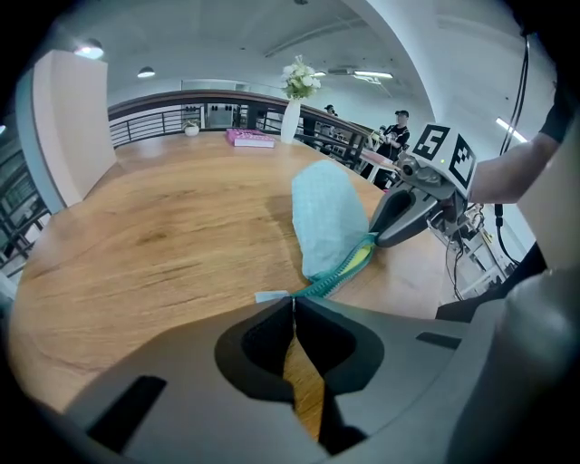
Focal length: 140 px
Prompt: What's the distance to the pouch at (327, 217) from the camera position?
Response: 0.170 m

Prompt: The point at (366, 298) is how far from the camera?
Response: 0.141 m

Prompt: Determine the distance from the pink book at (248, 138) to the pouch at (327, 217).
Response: 0.456 m

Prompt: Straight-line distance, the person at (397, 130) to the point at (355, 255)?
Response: 2.862 m

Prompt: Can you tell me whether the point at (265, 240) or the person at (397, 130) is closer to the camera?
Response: The point at (265, 240)

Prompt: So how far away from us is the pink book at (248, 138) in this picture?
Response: 0.430 m

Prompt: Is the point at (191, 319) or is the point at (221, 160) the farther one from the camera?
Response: The point at (221, 160)

